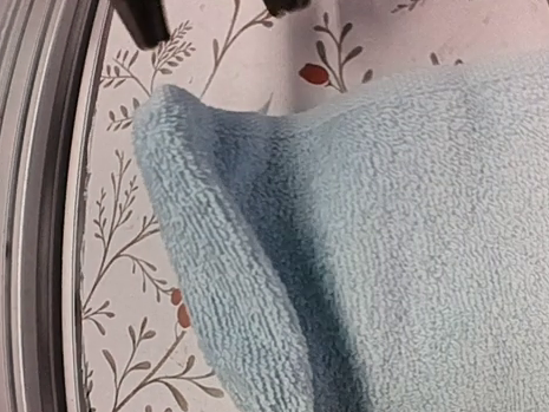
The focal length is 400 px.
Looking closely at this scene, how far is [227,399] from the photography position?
0.397ft

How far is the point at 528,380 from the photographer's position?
8.0 centimetres

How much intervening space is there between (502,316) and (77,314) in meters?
0.16

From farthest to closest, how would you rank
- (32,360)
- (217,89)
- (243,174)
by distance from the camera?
(32,360), (217,89), (243,174)

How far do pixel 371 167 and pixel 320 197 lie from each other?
0.053ft

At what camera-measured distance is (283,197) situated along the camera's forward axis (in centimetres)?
11.2

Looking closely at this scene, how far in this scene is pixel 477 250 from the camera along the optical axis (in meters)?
0.09

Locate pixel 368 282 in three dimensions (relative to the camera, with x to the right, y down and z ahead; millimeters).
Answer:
(24, 20, 100)

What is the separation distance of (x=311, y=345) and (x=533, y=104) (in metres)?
0.09

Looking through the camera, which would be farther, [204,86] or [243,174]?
[204,86]

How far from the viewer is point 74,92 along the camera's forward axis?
0.613 ft

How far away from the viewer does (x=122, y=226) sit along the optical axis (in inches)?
5.86

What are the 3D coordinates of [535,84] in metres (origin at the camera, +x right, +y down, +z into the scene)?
(0.069, -0.033, 0.088)

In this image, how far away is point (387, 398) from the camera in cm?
9.3

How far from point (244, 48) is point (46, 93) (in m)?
0.12

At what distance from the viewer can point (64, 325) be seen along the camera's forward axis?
0.521ft

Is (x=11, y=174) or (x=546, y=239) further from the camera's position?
(x=11, y=174)

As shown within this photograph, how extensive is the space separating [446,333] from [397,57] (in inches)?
3.34

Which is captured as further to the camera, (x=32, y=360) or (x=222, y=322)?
(x=32, y=360)

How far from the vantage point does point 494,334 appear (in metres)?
0.09

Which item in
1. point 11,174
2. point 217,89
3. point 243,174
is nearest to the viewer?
point 243,174

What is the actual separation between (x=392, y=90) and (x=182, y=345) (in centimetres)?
10.5

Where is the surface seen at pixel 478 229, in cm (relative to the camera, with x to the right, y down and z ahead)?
(5.1, 0.5, 9.1)
